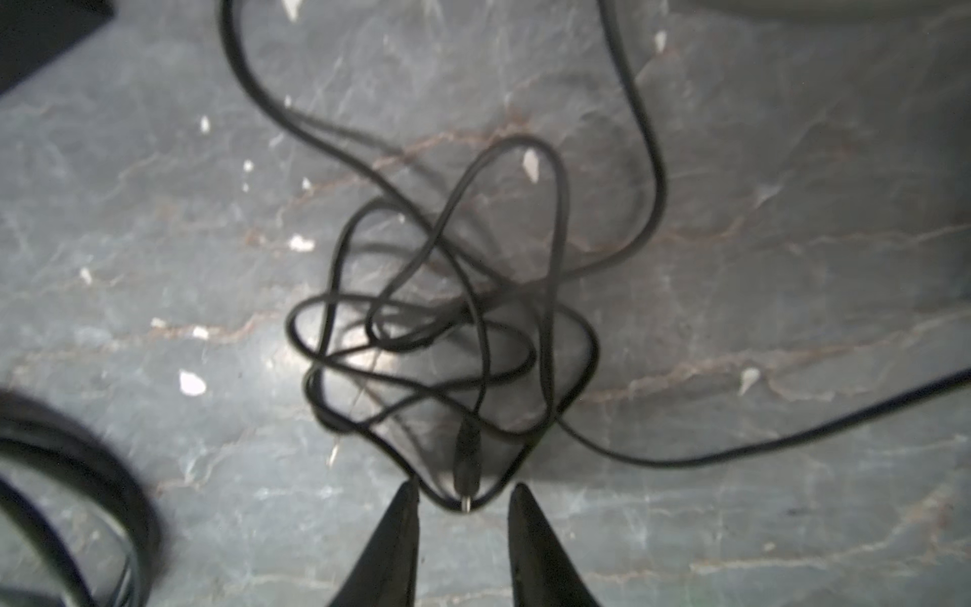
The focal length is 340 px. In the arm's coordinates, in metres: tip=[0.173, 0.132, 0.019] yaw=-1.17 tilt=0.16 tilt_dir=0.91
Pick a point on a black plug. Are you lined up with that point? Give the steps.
Black plug: at (467, 464)
Spot straight below the gripper: (463, 479)
Error right in the picture ~ 0.001 m
Error up in the picture ~ 0.005 m
Picture right, in the arm's axes = (cos(yaw), sin(yaw)) = (cos(-1.17), sin(-1.17)) = (0.390, -0.921)
Picture up, in the arm's axes = (-sin(yaw), cos(yaw)) = (0.921, 0.390)
Move = error right * picture right + error up * picture up = 0.001 * (0.390, -0.921) + 0.005 * (0.921, 0.390) = (0.005, 0.001) m
Goal = tip + move = (0.173, 0.132) + (0.005, 0.001) = (0.178, 0.133) m
Distance to move = sqrt(0.005**2 + 0.001**2) = 0.005 m
Lined up (within 0.02 m)? 0.005 < 0.02, so yes
